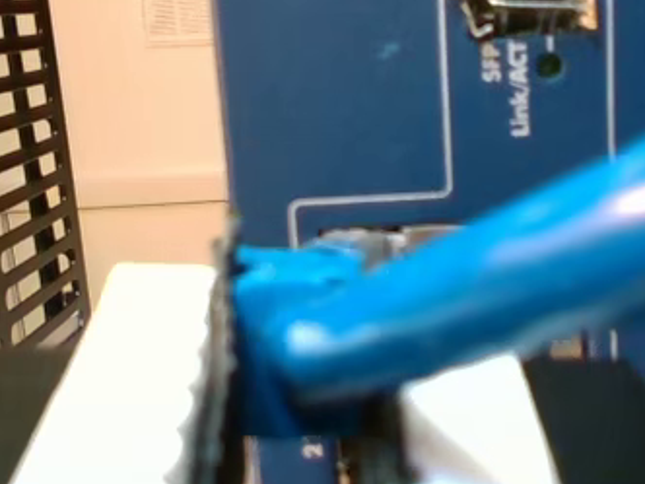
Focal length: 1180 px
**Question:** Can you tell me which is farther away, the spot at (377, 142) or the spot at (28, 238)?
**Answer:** The spot at (28, 238).

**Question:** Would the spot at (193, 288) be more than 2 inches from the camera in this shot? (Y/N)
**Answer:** Y

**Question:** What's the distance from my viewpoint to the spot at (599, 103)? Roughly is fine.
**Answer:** That's 4 inches.

